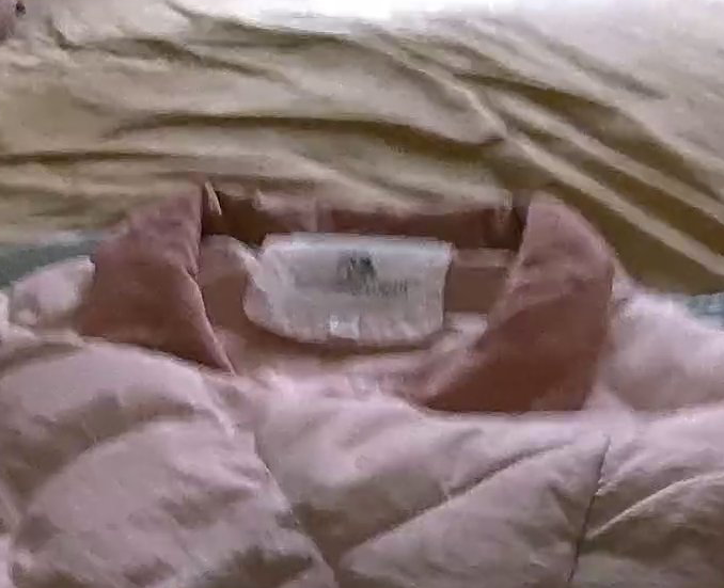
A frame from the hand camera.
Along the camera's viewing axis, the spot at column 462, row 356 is 0.249 m out.
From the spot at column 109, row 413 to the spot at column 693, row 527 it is 0.163 m.
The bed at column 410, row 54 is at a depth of 0.614 m.
